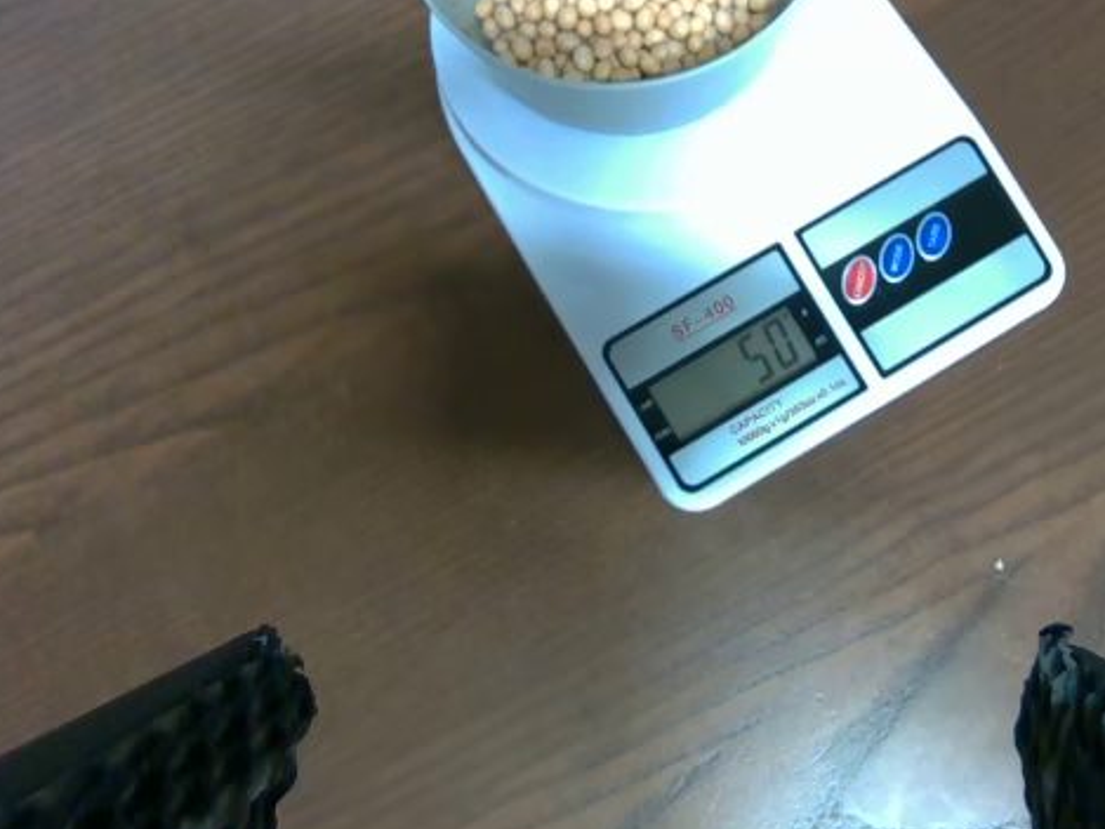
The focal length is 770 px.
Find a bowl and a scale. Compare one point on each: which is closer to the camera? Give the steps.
Bowl: at (649, 107), depth ≈ 20.8 cm
Scale: at (785, 250), depth ≈ 24.7 cm
Depths: 20.8 < 24.7
Closer: bowl
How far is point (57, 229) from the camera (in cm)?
28.4
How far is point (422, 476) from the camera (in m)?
0.261
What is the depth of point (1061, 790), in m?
0.091
